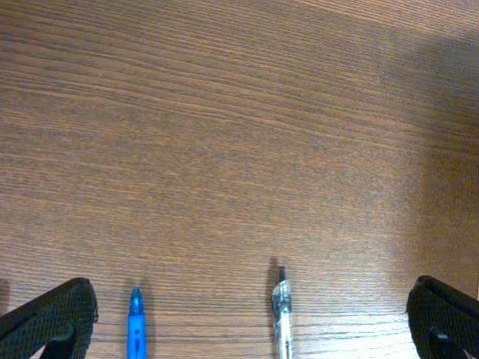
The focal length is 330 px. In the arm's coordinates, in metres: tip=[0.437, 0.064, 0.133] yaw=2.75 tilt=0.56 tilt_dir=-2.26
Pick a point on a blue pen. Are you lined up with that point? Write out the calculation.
Blue pen: at (135, 315)
Spot straight below the gripper: (220, 240)
Gap right in the image ≈ -0.056 m
Gap up in the image ≈ -0.048 m
Image right, in the arm's axes = (cos(yaw), sin(yaw)) = (cos(2.75), sin(2.75)) = (-0.924, 0.382)
Image up, in the arm's axes = (-sin(yaw), cos(yaw)) = (-0.382, -0.924)
Move = gap right * image right + gap up * image up = -0.056 * (-0.924, 0.382) + (-0.048) * (-0.382, -0.924) = (0.070, 0.023) m
Target = tip + move = (0.437, 0.064) + (0.070, 0.023) = (0.507, 0.087) m
Distance to move = sqrt(0.070^2 + 0.023^2) = 0.074 m
Lined up (within 0.02 m)? 0.074 >= 0.02, so no
